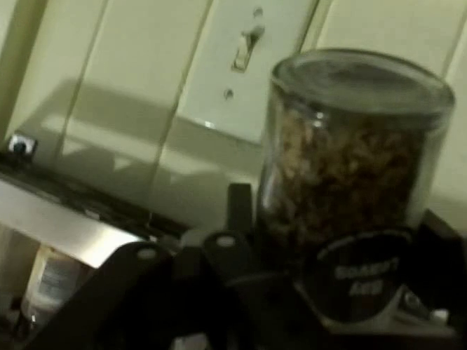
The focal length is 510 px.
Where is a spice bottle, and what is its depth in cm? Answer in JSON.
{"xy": [360, 106], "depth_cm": 11.2}
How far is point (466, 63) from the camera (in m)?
0.307
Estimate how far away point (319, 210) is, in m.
0.122
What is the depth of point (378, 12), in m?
0.326
